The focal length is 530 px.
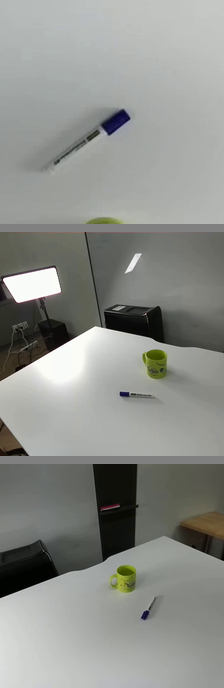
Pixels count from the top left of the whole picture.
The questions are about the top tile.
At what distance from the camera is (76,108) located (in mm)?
729

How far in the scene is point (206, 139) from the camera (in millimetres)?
772

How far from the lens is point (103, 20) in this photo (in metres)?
0.71

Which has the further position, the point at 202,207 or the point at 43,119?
the point at 202,207

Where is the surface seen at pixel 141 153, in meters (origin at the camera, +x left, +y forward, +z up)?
(-0.039, 0.761, -0.059)

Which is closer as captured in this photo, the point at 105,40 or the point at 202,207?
the point at 105,40

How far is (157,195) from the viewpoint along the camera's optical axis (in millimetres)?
779

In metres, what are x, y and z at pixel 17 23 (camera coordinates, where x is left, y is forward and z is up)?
(0.121, 0.690, 0.114)

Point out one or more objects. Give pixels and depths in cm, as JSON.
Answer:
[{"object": "marker", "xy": [86, 142], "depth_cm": 73.0}]

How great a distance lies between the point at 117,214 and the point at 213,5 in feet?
1.01

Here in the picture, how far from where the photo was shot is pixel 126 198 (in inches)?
30.42

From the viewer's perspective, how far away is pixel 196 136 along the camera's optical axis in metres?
0.77

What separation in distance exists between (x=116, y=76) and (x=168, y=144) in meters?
0.12

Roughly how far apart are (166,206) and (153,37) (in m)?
0.24

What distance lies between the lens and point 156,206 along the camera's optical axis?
0.78 m

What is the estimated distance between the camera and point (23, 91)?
71.1cm

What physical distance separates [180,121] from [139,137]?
0.192 feet
